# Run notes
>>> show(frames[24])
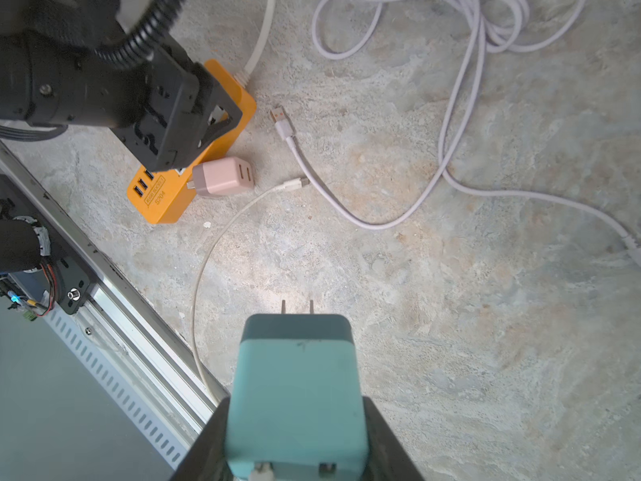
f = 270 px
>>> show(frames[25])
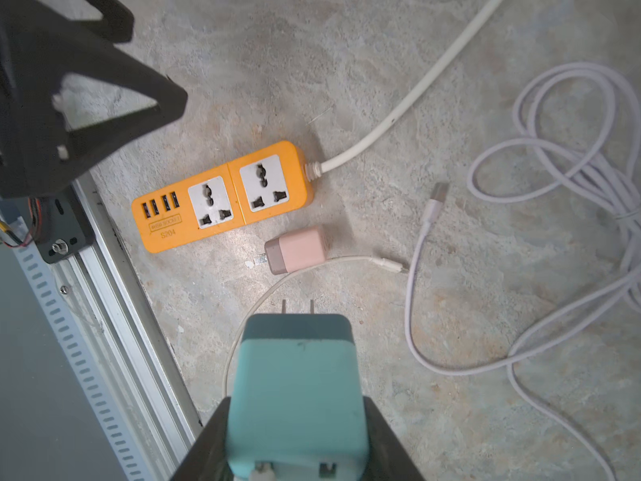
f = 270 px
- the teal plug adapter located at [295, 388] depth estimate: 3.0 inches.
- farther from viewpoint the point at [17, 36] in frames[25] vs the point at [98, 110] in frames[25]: The point at [98, 110] in frames[25].
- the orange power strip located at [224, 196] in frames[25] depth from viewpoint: 8.8 inches.
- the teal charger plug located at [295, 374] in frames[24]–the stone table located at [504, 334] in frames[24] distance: 9.9 inches.
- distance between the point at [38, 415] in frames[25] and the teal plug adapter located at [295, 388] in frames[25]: 19.6 inches.
